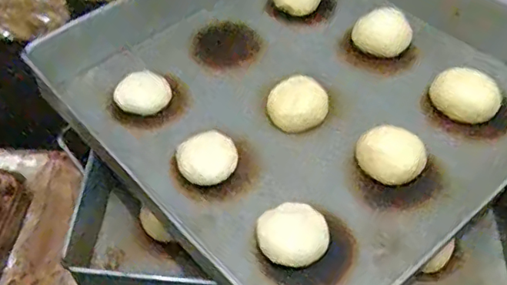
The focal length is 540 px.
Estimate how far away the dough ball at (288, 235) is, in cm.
44.4
